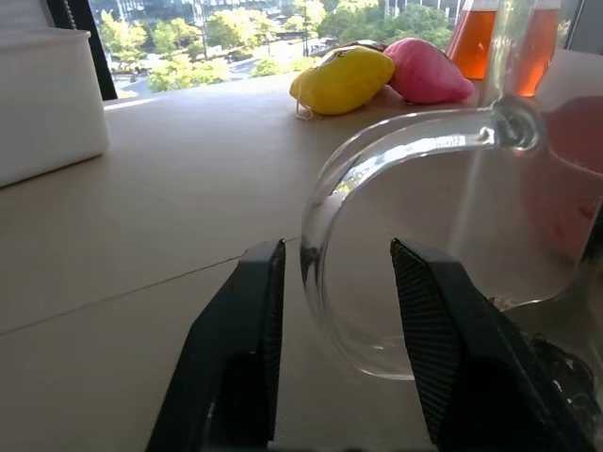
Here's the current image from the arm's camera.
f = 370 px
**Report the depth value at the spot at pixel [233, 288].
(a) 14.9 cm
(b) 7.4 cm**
(b)

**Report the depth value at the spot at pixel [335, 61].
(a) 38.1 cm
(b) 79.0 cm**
(a)

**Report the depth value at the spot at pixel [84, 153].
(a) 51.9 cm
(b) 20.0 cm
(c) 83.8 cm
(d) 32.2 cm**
(d)

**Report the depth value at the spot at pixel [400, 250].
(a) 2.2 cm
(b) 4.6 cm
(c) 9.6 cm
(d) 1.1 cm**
(c)

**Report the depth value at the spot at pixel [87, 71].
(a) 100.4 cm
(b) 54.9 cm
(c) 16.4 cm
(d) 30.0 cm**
(d)

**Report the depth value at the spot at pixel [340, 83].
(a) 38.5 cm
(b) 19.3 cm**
(a)

